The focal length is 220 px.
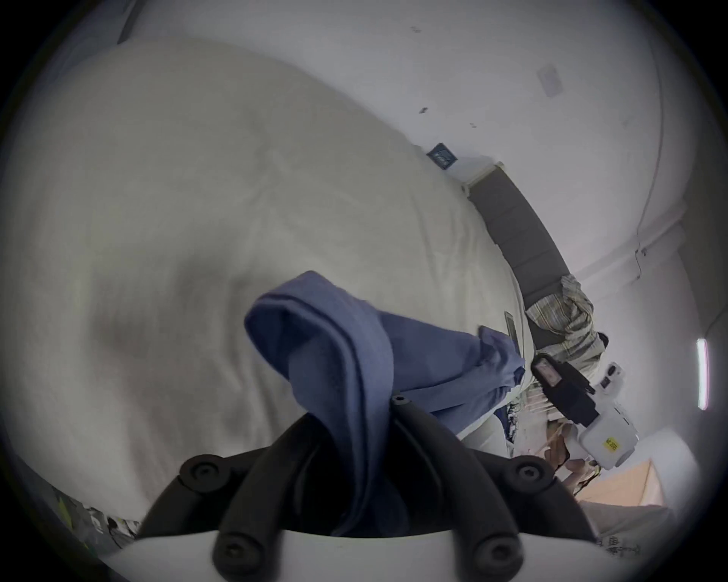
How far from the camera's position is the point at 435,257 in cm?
43.2

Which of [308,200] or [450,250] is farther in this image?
[450,250]

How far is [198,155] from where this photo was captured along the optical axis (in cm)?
16.5

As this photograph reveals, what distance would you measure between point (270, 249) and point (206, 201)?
3.34 inches

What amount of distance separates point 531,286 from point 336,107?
104.6cm

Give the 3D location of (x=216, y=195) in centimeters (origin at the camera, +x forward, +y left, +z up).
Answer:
(17.0, 14.8, 9.7)

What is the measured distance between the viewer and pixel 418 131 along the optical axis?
921 mm

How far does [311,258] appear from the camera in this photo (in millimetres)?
223

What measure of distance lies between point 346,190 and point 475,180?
1245mm

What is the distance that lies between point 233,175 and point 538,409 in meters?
3.768

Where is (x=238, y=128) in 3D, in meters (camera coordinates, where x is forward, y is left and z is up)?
(0.214, 0.178, 0.231)

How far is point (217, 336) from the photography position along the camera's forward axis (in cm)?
13.6

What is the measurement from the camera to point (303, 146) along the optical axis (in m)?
0.289

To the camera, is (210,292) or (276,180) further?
(276,180)

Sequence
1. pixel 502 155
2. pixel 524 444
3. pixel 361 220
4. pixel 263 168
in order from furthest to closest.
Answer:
pixel 524 444 → pixel 502 155 → pixel 361 220 → pixel 263 168

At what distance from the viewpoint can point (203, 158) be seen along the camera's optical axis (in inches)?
6.61

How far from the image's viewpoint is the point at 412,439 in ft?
0.202

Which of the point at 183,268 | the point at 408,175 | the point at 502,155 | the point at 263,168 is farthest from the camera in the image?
the point at 502,155

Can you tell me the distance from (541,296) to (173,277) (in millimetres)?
1122

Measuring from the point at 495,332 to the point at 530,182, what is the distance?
1.547 m

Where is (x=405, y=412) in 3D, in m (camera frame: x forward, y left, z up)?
(0.076, -0.016, -0.048)

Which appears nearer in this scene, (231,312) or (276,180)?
(231,312)

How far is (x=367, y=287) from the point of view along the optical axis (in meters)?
0.263
